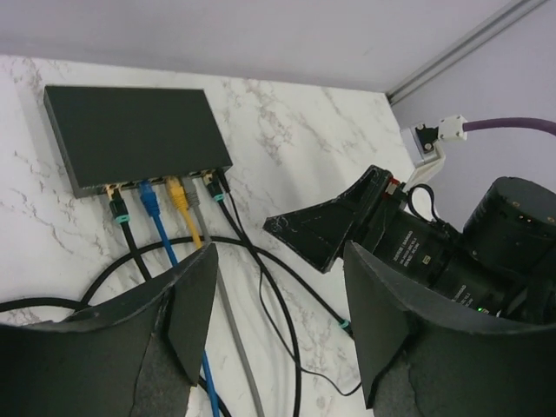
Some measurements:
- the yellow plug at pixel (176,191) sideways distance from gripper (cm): left by 10.4
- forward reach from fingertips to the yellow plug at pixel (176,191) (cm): 15.0
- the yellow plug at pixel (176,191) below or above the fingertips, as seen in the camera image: above
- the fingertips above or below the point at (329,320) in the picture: above
